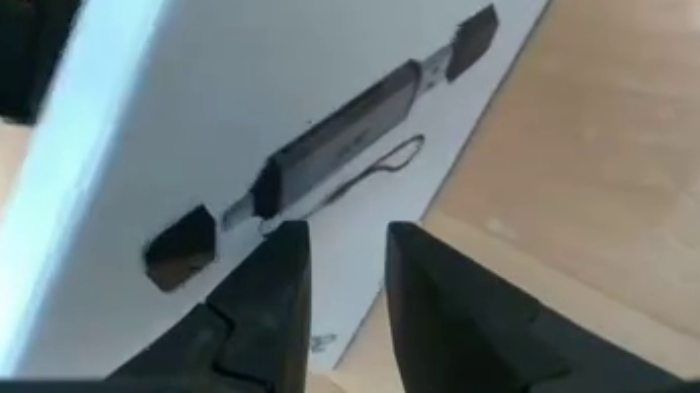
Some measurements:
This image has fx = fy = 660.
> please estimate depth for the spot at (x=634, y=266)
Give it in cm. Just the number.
11.6
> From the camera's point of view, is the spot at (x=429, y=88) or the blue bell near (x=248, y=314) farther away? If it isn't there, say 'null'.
null
